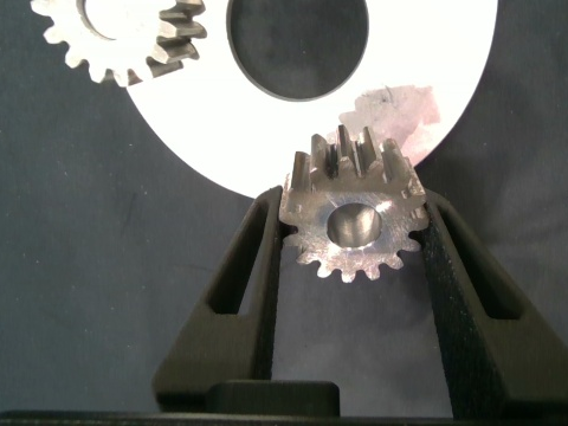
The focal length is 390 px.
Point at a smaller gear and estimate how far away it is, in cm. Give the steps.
Pixel: (352, 225)
Edges: (280, 213), (424, 194)
Size in the image = sqrt((424 - 280)^2 + (213 - 194)^2) = 145 px
True size: about 3.9 cm
Depth = focal length * true size / size in the image = 390 * 3.9 / 145 = 10.5 cm
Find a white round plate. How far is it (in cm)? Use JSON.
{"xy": [436, 107], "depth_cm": 14.6}
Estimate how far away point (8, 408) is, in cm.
24.2
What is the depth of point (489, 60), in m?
0.145
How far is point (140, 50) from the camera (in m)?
0.108
